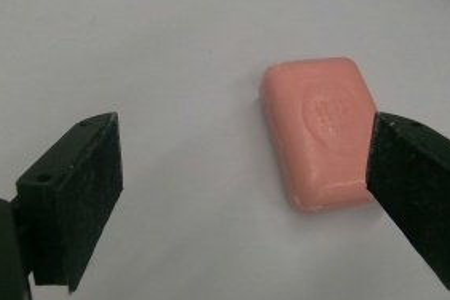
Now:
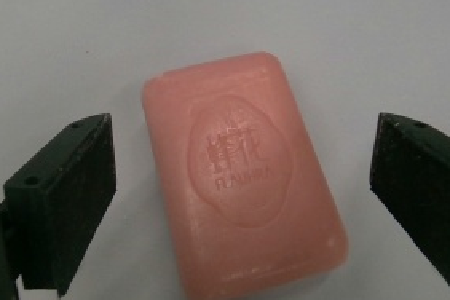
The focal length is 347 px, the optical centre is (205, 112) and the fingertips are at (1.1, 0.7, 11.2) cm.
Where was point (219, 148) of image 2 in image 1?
[323, 109]
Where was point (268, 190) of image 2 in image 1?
[356, 136]
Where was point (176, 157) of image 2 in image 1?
[294, 111]
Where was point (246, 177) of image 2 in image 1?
[341, 127]
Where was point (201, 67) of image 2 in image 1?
[307, 61]
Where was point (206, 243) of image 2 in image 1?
[318, 163]
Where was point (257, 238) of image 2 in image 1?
[351, 162]
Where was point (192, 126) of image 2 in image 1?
[304, 94]
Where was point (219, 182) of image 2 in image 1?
[324, 128]
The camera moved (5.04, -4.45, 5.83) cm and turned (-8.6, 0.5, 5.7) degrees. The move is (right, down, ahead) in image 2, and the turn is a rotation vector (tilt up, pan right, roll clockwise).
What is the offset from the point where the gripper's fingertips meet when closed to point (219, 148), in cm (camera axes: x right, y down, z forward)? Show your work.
Match in image 1: (323, 109)
Lens distortion: small
Corrected for the turn = (323, 109) rotated by (8.6, -0.5, -5.7) degrees = (318, 45)
Disparity in y = 45 - 148 = -103 px
Pixels from centre = 45 - 112 = -67 px
Depth = (focal length * move down - pixels from centre * move ahead) / disparity = (347 * (-4.45) - (-67) * 5.83) / (-103) = (-1544.15 - (-390.61)) / (-103) = -1153.54 / (-103) = 11.2 cm
Right of the camera = (x - centre x) * depth / focal length = (219 - 205) * 11.2 / 347 = 0.5 cm
Down from the camera = (y - centre y) * depth / focal length = (148 - 112) * 11.2 / 347 = 1.2 cm
From the fingertips = (right, down, depth) - fingertips = (0.5, 1.2, 11.2) - (1.1, 0.7, 11.2) = (-0.6, 0.5, 0.0) cm
Is that point where the fingertips would close? yes
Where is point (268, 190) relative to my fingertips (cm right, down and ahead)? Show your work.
Match in image 1: (356, 136)
Lens distortion: small
Corrected for the turn = (356, 136) rotated by (8.6, -0.5, -5.7) degrees = (352, 69)
Disparity in y = 69 - 190 = -121 px
Pixels from centre = 69 - 112 = -43 px
Depth = (focal length * move down - pixels from centre * move ahead) / disparity = (347 * (-4.45) - (-43) * 5.83) / (-121) = (-1544.15 - (-250.69)) / (-121) = -1293.46 / (-121) = 10.7 cm
Right of the camera = (x - centre x) * depth / focal length = (268 - 205) * 10.7 / 347 = 1.9 cm
Down from the camera = (y - centre y) * depth / focal length = (190 - 112) * 10.7 / 347 = 2.4 cm
From the fingertips = (right, down, depth) - fingertips = (1.9, 2.4, 10.7) - (1.1, 0.7, 11.2) = (0.8, 1.7, -0.5) cm
Is that point where the fingertips would close? maybe
